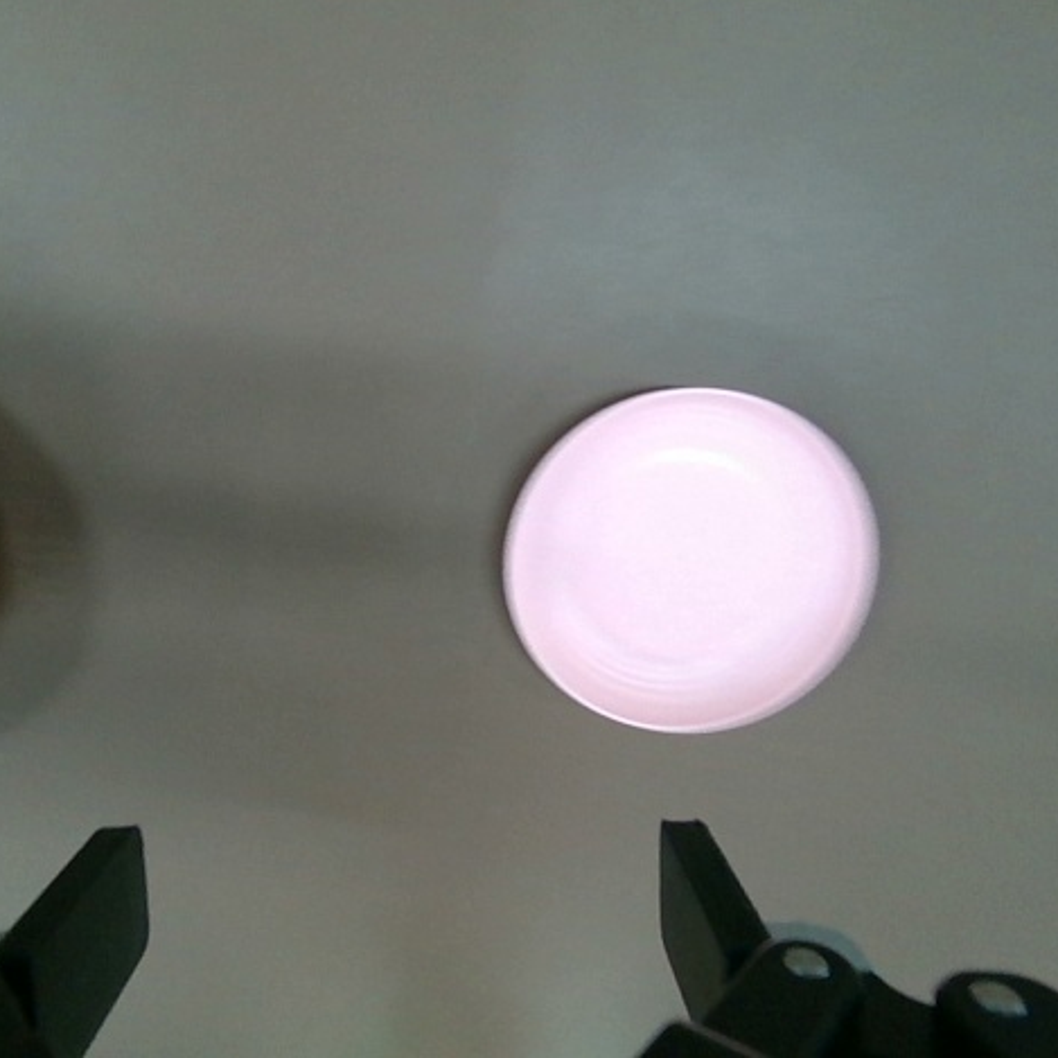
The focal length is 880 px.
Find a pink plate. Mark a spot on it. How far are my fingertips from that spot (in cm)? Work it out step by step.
Where the fingertips would meet: at (403, 837), depth ≈ 16.4 cm
Pink plate: at (693, 533), depth ≈ 49.1 cm
Forward = object depth - fingertip depth = 49.1 - 16.4 = 32.7 cm
Right of the fingertips ≈ 14.1 cm
Down from the fingertips ≈ -5.2 cm
Distance = √(forward² + right² + down²) = √(32.7² + 14.1² + (-5.2)²) = 36.0 cm
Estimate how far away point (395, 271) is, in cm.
47.3
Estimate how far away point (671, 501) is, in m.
0.49
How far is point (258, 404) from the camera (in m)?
0.49
